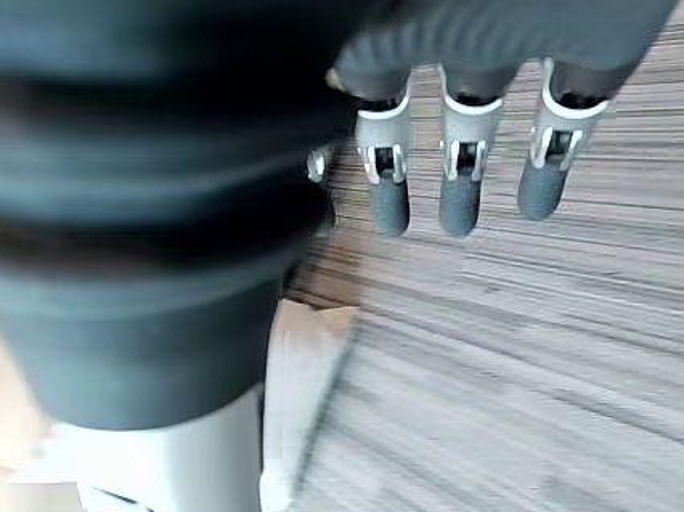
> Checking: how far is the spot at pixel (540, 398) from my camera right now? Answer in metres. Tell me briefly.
The camera is separated from the spot at pixel (540, 398) by 0.620 m.
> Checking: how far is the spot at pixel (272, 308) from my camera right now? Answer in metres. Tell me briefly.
The camera is separated from the spot at pixel (272, 308) by 0.073 m.
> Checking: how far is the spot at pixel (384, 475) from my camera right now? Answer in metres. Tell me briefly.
The camera is separated from the spot at pixel (384, 475) by 0.717 m.
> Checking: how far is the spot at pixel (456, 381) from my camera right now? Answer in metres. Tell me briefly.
The camera is separated from the spot at pixel (456, 381) by 0.702 m.
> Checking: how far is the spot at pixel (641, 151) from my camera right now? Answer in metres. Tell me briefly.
The camera is separated from the spot at pixel (641, 151) by 0.669 m.
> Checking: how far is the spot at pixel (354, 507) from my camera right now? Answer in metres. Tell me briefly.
The camera is separated from the spot at pixel (354, 507) by 0.729 m.
